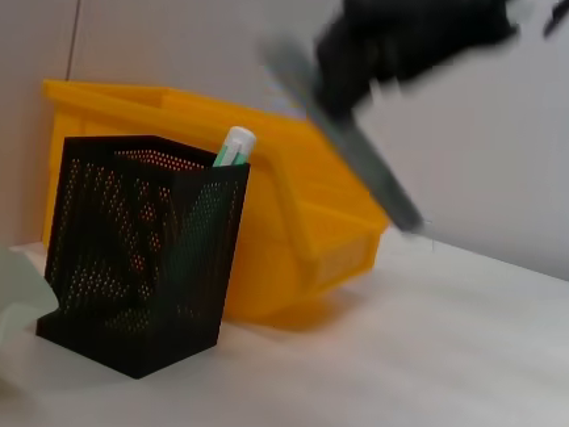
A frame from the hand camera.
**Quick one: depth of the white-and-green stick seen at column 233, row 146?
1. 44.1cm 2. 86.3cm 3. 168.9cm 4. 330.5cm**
1

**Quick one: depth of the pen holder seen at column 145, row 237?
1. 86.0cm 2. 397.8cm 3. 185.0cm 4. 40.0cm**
4

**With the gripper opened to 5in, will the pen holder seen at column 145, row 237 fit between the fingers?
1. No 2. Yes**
2

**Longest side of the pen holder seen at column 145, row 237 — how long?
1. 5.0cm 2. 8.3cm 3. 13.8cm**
3

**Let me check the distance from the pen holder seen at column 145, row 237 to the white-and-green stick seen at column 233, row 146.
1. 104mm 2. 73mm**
2

